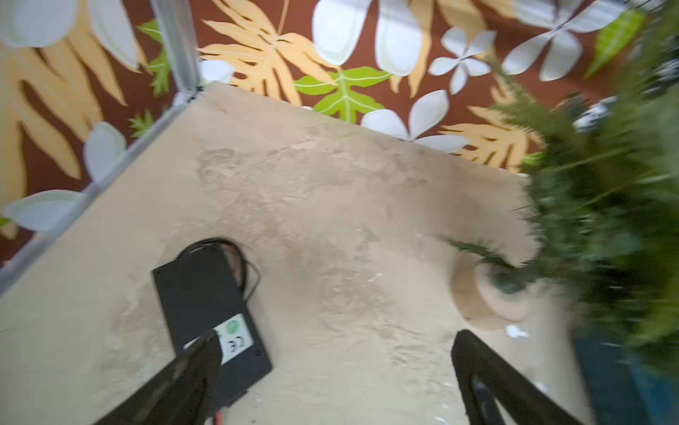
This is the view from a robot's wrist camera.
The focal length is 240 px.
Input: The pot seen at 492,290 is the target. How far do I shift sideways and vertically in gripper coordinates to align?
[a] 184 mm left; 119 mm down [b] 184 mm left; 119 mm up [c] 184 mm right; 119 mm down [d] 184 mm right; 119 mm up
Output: c
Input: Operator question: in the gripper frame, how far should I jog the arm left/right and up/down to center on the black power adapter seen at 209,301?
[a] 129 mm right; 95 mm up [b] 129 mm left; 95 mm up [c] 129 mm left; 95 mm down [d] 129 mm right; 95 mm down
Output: c
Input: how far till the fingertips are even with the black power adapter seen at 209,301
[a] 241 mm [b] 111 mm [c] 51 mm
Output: b
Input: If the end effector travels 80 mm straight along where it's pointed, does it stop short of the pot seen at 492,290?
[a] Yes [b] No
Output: a
